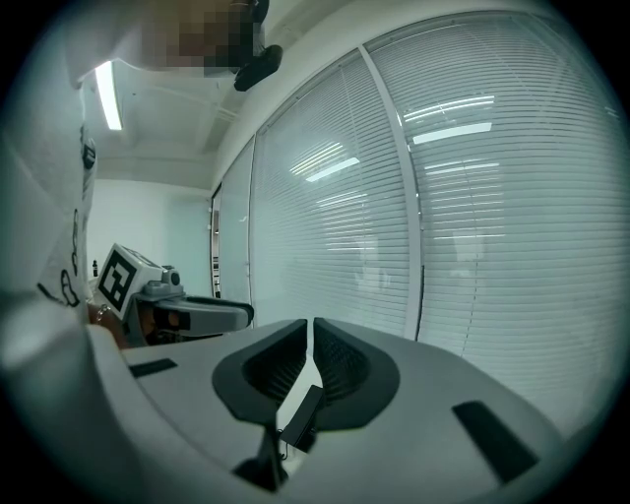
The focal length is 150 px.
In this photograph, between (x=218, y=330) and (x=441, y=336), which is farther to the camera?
(x=441, y=336)

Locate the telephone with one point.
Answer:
(301, 418)

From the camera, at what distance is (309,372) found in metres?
0.52

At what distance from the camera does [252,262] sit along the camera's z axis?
3.520ft

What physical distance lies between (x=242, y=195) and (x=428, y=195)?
53.99 inches

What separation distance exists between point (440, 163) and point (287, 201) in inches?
27.57

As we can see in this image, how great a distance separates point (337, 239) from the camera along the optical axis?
58.5 cm

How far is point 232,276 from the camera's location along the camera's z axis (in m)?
1.38

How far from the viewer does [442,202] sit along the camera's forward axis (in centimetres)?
32.9

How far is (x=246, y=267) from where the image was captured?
44.35 inches

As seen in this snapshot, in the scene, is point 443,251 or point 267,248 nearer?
point 443,251

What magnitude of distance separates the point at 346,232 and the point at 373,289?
0.23 metres

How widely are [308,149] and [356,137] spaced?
284 millimetres

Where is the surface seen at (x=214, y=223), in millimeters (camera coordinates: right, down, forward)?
(-1962, -485, 2533)

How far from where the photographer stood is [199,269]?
235.5 cm

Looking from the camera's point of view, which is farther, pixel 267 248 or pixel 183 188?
pixel 183 188

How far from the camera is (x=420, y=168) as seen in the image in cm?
36.1

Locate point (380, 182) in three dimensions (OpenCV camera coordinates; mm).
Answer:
(221, -227, 459)
